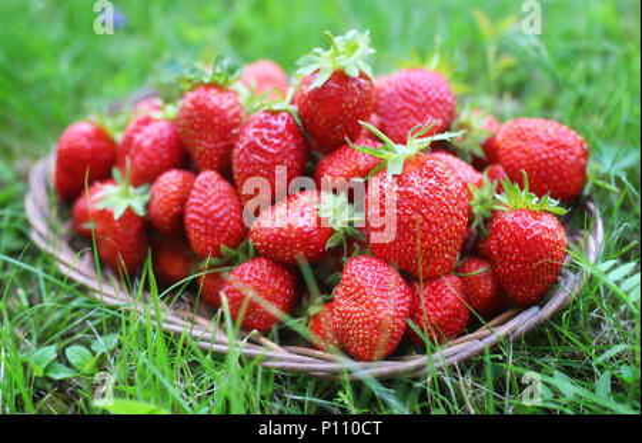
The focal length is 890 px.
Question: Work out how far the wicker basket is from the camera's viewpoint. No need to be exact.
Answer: 34 cm

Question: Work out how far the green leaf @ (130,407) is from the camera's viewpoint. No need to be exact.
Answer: 32 cm

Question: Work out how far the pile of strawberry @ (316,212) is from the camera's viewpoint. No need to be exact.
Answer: 36 cm

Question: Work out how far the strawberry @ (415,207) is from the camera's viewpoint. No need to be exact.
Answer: 34 cm

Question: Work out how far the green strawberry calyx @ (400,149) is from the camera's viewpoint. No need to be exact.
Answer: 34 cm

